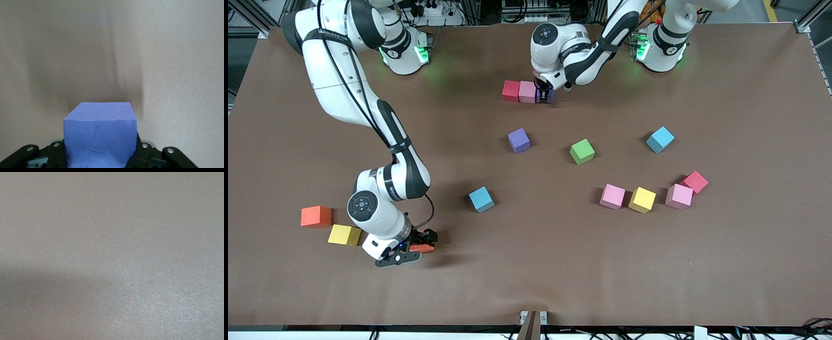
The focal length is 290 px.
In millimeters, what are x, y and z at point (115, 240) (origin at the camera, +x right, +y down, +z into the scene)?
(2, -9, 186)

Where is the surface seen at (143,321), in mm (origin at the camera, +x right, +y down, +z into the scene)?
(20, 41, 180)

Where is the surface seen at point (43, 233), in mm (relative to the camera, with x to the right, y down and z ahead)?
(-43, -14, 181)

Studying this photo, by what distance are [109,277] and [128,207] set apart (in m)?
0.05

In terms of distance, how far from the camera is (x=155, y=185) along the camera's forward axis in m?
0.20

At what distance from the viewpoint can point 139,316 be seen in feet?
0.59

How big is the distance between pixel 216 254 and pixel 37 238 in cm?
11.3

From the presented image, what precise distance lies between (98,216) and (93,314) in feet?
0.20

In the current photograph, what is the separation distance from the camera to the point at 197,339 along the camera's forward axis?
0.600ft

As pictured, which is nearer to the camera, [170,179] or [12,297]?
[12,297]

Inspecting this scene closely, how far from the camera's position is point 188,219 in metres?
0.19

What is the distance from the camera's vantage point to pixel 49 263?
0.18 meters

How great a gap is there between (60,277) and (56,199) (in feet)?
0.16

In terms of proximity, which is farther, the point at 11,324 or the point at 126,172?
the point at 126,172

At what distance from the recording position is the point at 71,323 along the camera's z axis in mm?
175

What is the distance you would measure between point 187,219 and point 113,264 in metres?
0.06

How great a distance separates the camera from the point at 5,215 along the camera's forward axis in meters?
0.18

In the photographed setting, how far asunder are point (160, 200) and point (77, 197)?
0.174 feet

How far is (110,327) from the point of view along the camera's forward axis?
0.18m

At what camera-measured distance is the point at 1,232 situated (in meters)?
0.18

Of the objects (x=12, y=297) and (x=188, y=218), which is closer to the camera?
(x=12, y=297)
